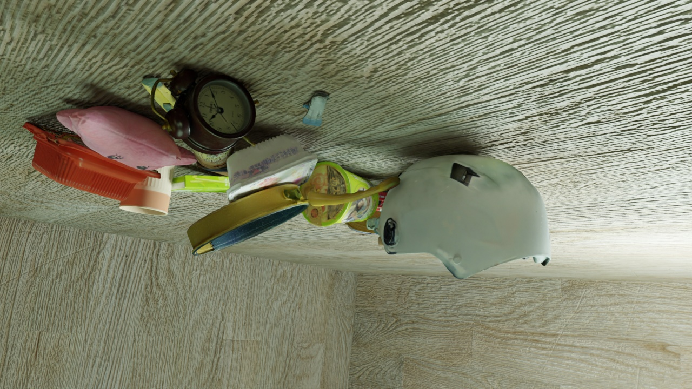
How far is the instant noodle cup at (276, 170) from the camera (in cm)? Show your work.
Edges: (228, 176), (316, 155)
Actual size ≈ 13.8 cm
Size in the image = √((316 - 228)² + (176 - 155)²) = 90 px
Focal length ≈ 500 px
Depth = focal length · actual size / size in the image = 500 · 13.8 / 90 = 76.7 cm
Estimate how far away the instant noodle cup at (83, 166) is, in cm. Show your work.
Edges: (26, 122), (156, 178)
Actual size ≈ 22.6 cm
Size in the image = √((156 - 26)² + (178 - 122)²) = 142 px
Depth = focal length · actual size / size in the image = 500 · 22.6 / 142 = 79.6 cm
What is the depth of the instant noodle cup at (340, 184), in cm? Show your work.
Edges: (304, 210), (376, 209)
Actual size ≈ 12.8 cm
Size in the image = √((376 - 304)² + (210 - 209)²) = 72 px
Depth = focal length · actual size / size in the image = 500 · 12.8 / 72 = 88.9 cm
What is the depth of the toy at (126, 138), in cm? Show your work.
Edges: (60, 110), (192, 163)
Actual size ≈ 19.8 cm
Size in the image = √((192 - 60)² + (163 - 110)²) = 142 px
Depth = focal length · actual size / size in the image = 500 · 19.8 / 142 = 69.7 cm
